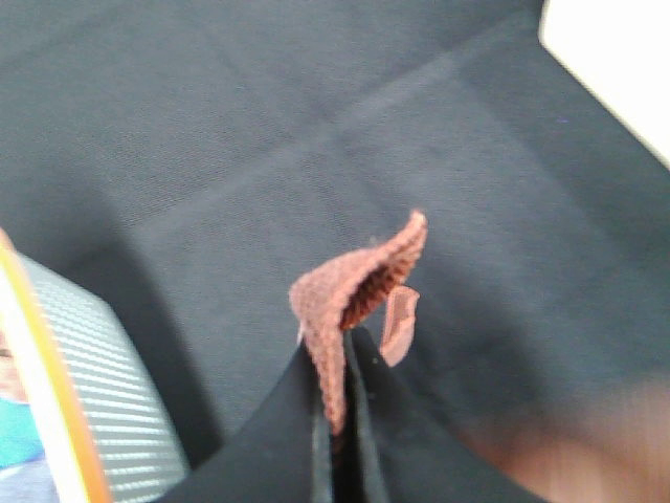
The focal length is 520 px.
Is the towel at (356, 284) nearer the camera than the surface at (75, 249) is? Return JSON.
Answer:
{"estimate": true}
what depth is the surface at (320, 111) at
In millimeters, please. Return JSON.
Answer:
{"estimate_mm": 586}
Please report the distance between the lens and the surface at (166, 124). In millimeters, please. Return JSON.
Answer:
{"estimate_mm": 608}
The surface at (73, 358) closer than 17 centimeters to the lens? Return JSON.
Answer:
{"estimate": false}
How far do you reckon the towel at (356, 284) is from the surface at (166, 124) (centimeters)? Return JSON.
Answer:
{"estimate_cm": 55.6}
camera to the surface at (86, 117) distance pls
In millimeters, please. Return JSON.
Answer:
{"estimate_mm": 628}
